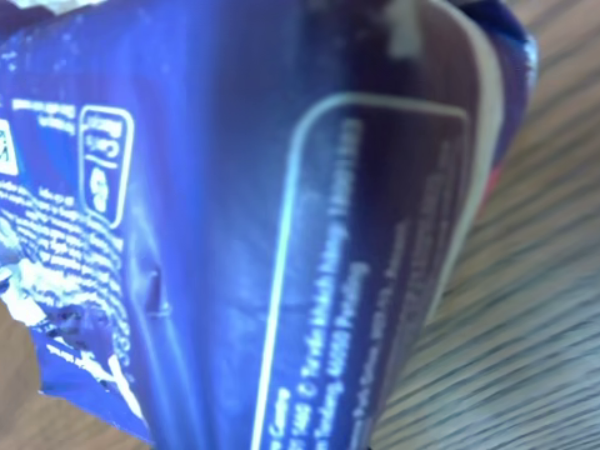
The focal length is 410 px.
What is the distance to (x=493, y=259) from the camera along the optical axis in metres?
0.13

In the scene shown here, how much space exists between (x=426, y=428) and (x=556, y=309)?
0.06 meters

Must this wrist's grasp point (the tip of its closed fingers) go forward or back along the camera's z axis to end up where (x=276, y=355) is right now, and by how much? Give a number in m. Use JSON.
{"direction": "back", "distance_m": 0.043}

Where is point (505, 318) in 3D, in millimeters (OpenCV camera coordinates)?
(63, 29, 131)

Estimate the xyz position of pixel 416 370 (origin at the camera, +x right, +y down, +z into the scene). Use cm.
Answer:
(4.0, 5.1, 14.5)

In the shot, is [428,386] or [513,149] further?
[428,386]

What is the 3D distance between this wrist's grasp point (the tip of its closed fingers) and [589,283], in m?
0.10

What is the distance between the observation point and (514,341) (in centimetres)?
13.2

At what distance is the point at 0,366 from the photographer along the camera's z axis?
226mm

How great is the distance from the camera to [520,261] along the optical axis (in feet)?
0.41

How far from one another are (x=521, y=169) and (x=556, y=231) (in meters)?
0.02

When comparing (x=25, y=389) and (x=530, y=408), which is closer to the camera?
(x=530, y=408)

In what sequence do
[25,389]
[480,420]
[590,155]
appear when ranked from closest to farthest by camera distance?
[590,155] < [480,420] < [25,389]

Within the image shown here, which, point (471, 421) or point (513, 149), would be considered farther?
point (471, 421)

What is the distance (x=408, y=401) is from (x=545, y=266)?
0.212 ft

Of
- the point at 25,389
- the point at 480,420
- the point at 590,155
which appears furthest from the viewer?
the point at 25,389

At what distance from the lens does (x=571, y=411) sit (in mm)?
131

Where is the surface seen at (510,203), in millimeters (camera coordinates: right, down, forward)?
(61, -6, 124)

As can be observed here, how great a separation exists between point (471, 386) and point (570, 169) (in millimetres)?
74

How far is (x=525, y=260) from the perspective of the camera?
12.6cm

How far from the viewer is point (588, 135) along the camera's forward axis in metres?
0.12

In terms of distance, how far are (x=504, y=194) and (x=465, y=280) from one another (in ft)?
0.10

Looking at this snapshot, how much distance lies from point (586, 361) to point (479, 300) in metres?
0.03

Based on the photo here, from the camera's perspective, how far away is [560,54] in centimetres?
11.3

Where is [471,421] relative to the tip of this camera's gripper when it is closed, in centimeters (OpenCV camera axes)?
(6.7, 3.2, 4.7)

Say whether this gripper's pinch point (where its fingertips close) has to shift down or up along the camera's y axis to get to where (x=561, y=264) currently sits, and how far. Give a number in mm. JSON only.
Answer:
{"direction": "up", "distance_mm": 23}

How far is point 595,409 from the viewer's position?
0.423 feet
